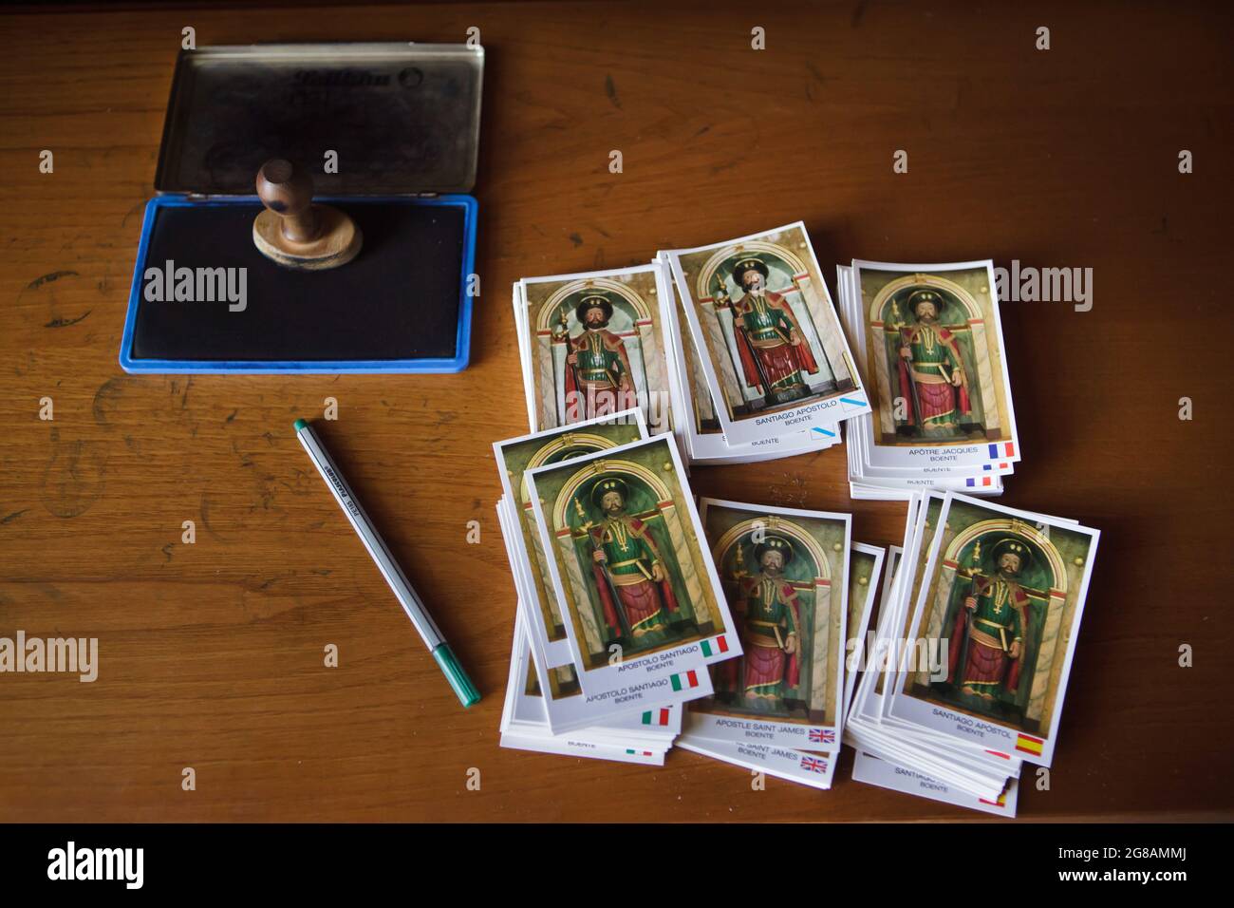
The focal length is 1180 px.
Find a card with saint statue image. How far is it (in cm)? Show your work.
Location: (998, 627)
Edge pixels: (980, 743), (1017, 510)
Size in the image = √((1017 - 980)² + (743 - 510)²) = 236 px
Actual size ≈ 10.9 cm
Distance = focal length × actual size / size in the image = 1180 × 10.9 / 236 = 54.5 cm
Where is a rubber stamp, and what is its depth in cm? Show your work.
Location: (300, 221)
Edge pixels: (257, 172), (340, 264)
Size in the image = √((340 - 257)² + (264 - 172)²) = 124 px
Actual size ≈ 6.5 cm
Distance = focal length × actual size / size in the image = 1180 × 6.5 / 124 = 61.9 cm
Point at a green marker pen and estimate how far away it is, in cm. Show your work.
Location: (387, 565)
Edge pixels: (299, 419), (472, 703)
Size in the image = √((472 - 299)² + (703 - 419)²) = 333 px
Actual size ≈ 15.8 cm
Distance = focal length × actual size / size in the image = 1180 × 15.8 / 333 = 56.0 cm
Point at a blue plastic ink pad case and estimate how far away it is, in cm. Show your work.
Location: (371, 181)
Edge pixels: (124, 369), (482, 56)
Size in the image = √((482 - 124)² + (369 - 56)²) = 476 px
Actual size ≈ 25.9 cm
Distance = focal length × actual size / size in the image = 1180 × 25.9 / 476 = 64.2 cm
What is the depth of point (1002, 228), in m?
0.646
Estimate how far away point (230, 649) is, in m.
0.553
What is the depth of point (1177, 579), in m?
0.567
